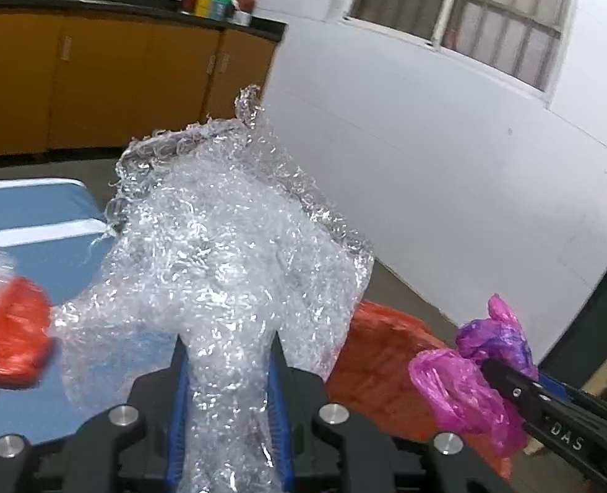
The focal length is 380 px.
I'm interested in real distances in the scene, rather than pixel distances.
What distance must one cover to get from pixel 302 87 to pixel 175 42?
27.00 inches

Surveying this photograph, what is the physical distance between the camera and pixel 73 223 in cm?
37.3

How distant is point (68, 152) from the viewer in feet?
5.00

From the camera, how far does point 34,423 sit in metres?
0.18

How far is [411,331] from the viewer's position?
0.44 metres

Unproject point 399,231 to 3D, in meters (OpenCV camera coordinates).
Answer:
(0.423, -0.065, 1.632)

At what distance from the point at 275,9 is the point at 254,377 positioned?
2.26 meters

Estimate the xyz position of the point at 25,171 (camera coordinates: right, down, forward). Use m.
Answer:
(-1.169, -0.335, 1.285)

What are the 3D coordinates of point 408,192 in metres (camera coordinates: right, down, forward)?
(0.452, -0.226, 1.575)

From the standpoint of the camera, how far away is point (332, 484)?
0.214 ft

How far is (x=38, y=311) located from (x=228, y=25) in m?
1.84

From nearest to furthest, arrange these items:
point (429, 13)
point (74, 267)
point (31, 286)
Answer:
point (31, 286), point (74, 267), point (429, 13)

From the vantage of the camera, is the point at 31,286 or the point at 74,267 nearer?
the point at 31,286

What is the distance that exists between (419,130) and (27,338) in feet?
5.11

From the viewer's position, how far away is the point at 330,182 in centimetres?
185.1

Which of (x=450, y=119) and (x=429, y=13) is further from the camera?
(x=429, y=13)

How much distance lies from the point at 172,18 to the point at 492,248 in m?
1.67

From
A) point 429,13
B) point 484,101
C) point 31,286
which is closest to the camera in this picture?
point 31,286

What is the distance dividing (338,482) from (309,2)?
6.987 ft

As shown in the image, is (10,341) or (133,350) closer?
(133,350)

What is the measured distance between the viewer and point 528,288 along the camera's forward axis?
1261 millimetres

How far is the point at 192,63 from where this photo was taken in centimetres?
164.0

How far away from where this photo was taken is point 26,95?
1.16m
